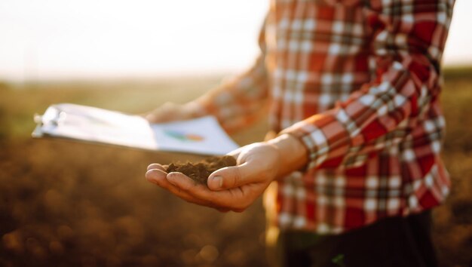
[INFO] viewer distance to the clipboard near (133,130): 80.9 centimeters.
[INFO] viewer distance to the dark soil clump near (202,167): 60.6 centimeters.
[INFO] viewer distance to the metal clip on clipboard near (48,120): 72.9 centimeters.
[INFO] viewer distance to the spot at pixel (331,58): 75.3 centimeters.
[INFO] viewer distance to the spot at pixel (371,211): 73.9 centimeters.
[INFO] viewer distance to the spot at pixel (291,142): 63.9 centimeters.
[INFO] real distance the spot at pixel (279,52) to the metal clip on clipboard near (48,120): 34.4 centimeters.
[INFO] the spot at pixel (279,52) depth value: 81.4 centimeters.
